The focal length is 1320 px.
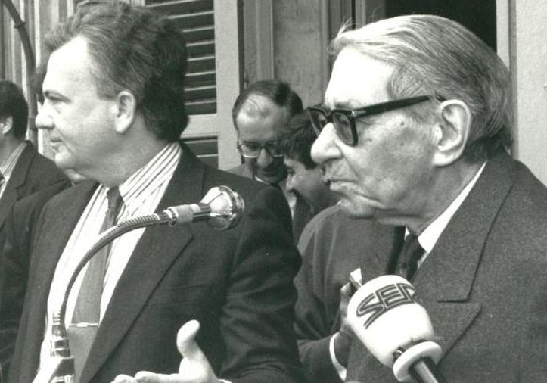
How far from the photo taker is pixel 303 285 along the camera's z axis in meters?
3.70

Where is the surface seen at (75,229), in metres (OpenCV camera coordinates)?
(-0.44, 0.09, 2.96)

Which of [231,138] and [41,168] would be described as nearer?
[231,138]

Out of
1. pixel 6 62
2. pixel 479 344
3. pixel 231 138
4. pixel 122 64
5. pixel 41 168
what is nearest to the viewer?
pixel 479 344

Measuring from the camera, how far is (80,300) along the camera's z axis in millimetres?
2797

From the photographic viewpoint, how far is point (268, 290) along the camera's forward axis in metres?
2.76

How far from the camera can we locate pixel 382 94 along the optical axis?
223cm

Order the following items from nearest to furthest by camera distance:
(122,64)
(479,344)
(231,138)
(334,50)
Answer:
(479,344) < (334,50) < (122,64) < (231,138)

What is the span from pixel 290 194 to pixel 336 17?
1.03 meters

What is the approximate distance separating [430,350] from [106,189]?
139 centimetres

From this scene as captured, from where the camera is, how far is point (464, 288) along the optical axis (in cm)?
211

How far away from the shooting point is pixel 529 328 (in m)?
1.98

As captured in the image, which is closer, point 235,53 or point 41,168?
point 235,53

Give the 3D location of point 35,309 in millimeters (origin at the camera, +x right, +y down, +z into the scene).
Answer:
(-516, 255, 2860)

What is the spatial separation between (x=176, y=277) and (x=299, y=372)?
13.3 inches

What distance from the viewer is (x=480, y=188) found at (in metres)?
2.21

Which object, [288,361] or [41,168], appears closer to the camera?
[288,361]

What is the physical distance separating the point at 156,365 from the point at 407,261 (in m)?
0.64

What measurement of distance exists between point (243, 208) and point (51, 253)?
0.79m

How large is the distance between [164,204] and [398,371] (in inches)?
45.7

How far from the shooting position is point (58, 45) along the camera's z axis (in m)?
3.00

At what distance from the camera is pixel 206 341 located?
2.74 metres

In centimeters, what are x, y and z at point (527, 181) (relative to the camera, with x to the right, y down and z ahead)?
(43, -2, 220)
